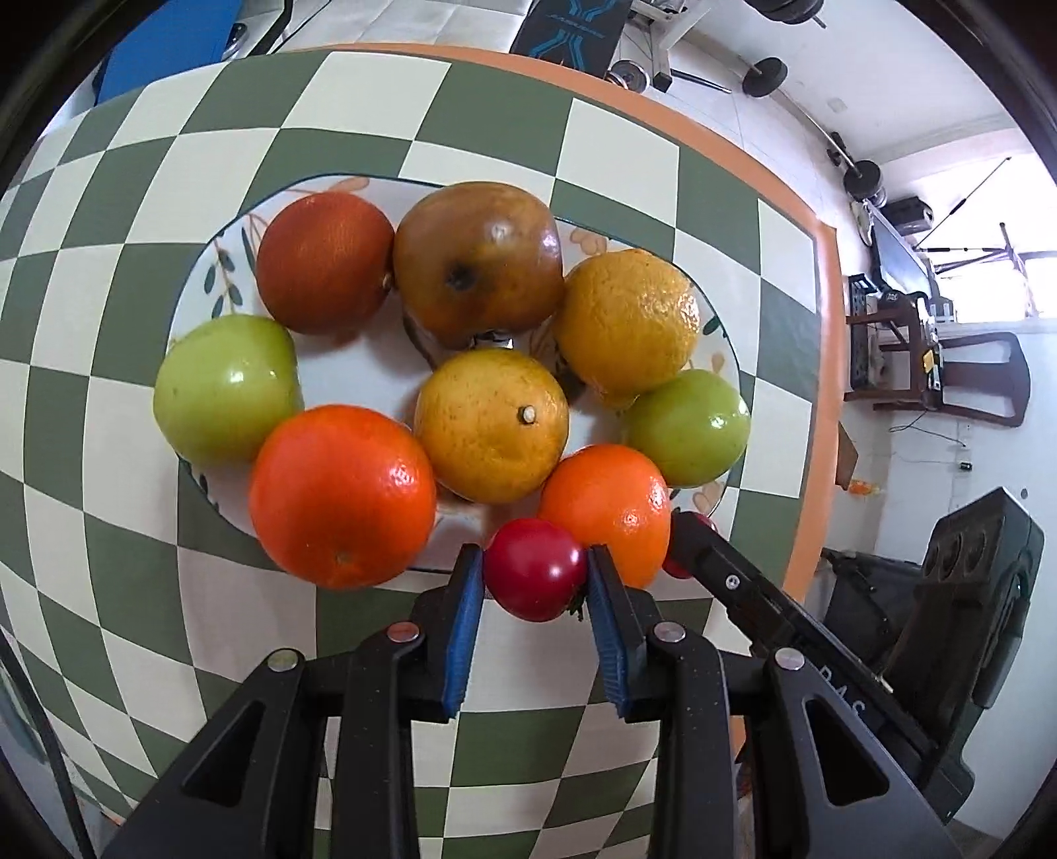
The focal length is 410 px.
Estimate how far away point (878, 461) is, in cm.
156.0
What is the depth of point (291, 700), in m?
0.049
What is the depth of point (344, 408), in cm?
11.3
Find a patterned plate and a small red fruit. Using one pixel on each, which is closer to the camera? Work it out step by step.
Patterned plate: at (380, 371), depth ≈ 16.4 cm
Small red fruit: at (534, 561), depth ≈ 10.7 cm
Compare the depths: 10.7 < 16.4
Closer to the camera: small red fruit
